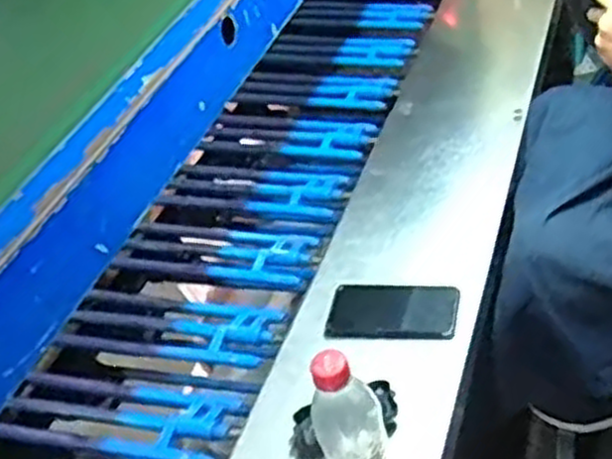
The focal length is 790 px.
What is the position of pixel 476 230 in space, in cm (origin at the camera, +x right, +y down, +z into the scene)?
(23.0, 0.1, 103.8)

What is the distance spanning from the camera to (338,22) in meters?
1.64

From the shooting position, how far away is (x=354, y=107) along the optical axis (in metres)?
1.42

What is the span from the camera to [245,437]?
89.1 centimetres

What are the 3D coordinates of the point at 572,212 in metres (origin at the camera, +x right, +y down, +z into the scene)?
(0.349, -0.022, 0.989)

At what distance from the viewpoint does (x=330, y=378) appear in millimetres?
658

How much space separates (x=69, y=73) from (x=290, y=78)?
375 mm

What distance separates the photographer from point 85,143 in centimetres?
64.1

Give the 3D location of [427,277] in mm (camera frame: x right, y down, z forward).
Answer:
(157, 60, 999)

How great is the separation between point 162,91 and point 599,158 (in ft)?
2.21

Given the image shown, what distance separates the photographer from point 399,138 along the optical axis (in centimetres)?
125.1

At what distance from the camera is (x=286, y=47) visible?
1600 mm

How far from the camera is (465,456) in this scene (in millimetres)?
1419

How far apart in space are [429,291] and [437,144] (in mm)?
310

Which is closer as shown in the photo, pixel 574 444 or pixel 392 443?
pixel 392 443

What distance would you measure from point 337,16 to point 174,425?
0.99m

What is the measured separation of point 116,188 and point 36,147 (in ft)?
2.86

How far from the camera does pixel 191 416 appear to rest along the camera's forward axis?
99.2 cm

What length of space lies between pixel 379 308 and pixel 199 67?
14.98 inches
